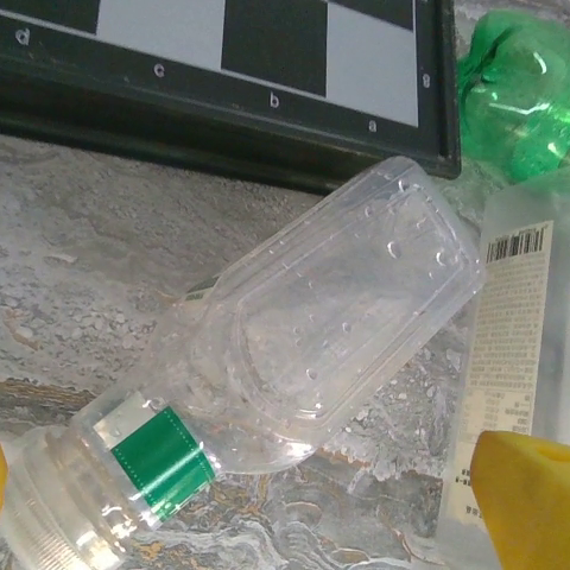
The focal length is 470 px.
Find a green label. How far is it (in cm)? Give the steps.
Position in the image: (160, 457)
Endpoints: (138, 427), (190, 497)
Apparent size = sqrt((190 - 138)^2 + (497 - 427)^2) = 87 px
Physical size ≈ 2.4 cm
Distance from the camera = focal length * physical size / apparent size = 470 * 2.4 / 87 = 13.0 cm
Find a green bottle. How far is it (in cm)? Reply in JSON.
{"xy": [530, 86], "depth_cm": 19.0}
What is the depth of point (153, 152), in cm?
17.6
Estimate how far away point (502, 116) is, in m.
0.198
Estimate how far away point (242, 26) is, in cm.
15.7
